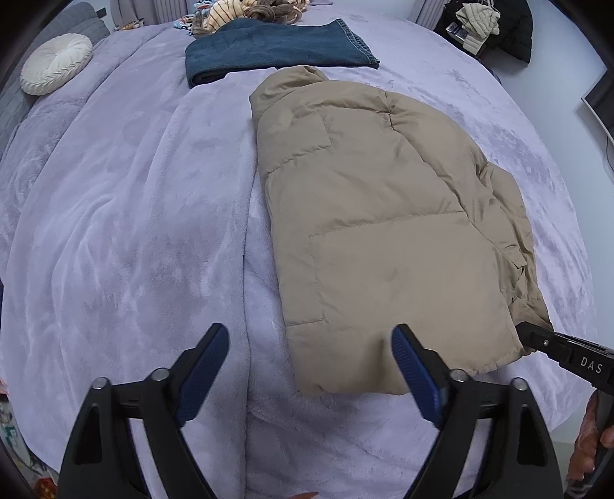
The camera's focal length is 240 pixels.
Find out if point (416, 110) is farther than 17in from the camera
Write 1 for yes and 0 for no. 0
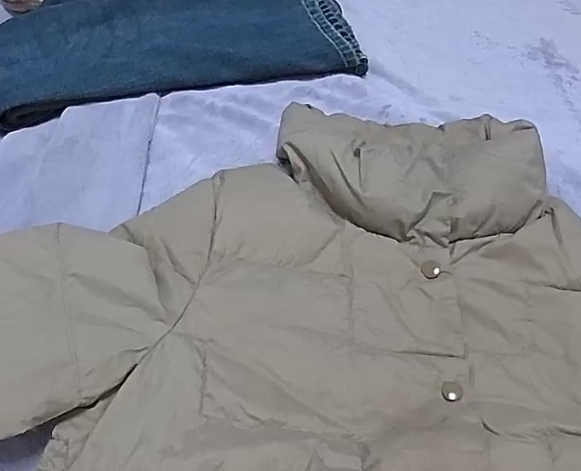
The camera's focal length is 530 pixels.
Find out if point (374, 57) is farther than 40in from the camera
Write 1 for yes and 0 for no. 0
